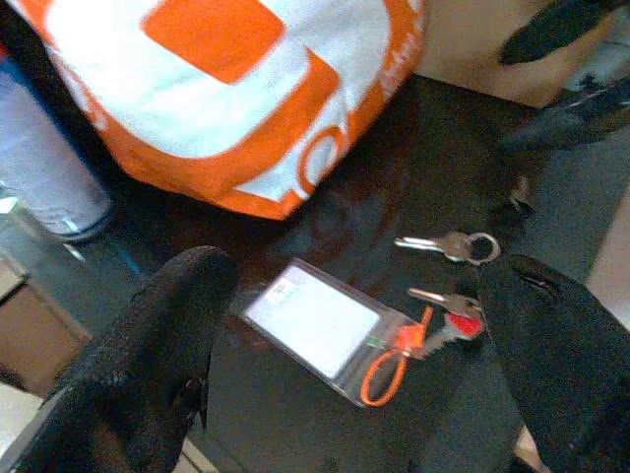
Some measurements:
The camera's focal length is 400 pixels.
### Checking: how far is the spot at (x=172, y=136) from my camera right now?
~22.8cm

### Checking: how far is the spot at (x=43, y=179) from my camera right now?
~29.7cm

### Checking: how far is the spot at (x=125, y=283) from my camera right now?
~32.8cm

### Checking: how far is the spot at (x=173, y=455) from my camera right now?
~6.8cm

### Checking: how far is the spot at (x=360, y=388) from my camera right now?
~23.9cm

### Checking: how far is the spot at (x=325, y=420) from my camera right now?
~24.0cm

